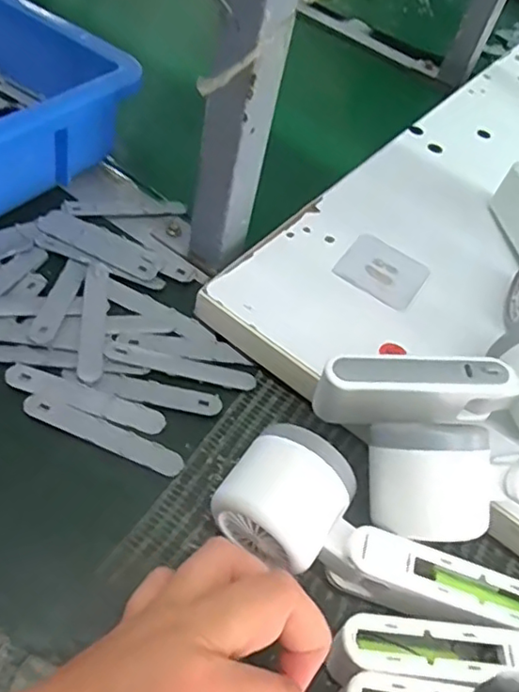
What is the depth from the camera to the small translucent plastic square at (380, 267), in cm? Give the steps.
Opposite edges: (346, 250), (418, 292)
True size across the line of sight ≈ 5.8 cm
Size in pixels = √((418 - 346)² + (292 - 250)²) = 83 px
Focal length ≈ 610 px
Distance = focal length × true size / size in pixels = 610 × 5.8 / 83 = 42.6 cm
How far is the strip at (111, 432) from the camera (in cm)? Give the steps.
Opposite edges: (25, 399), (182, 468)
True size across the line of sight ≈ 9.8 cm
Size in pixels = √((182 - 25)² + (468 - 399)²) = 171 px
Distance = focal length × true size / size in pixels = 610 × 9.8 / 171 = 35.0 cm
